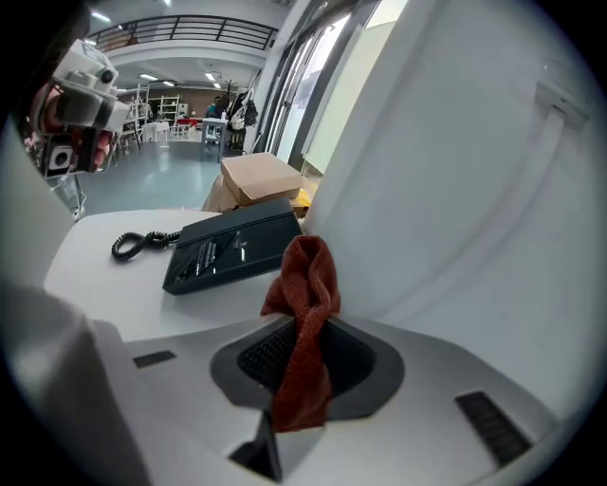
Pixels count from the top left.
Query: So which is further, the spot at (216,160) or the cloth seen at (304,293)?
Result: the spot at (216,160)
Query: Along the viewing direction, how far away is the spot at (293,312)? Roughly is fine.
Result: 10 cm
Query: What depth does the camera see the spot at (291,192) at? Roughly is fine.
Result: 39 cm
